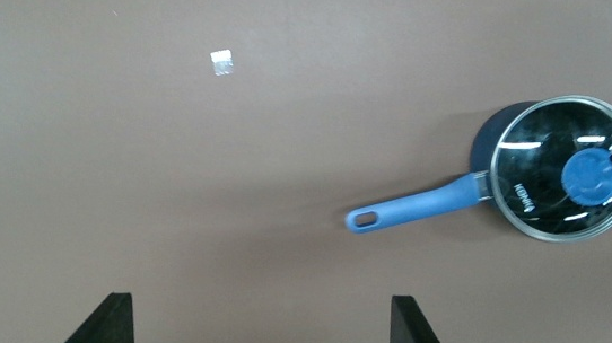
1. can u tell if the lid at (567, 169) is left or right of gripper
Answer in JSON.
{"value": "right"}
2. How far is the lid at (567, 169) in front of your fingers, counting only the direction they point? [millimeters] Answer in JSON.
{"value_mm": 295}
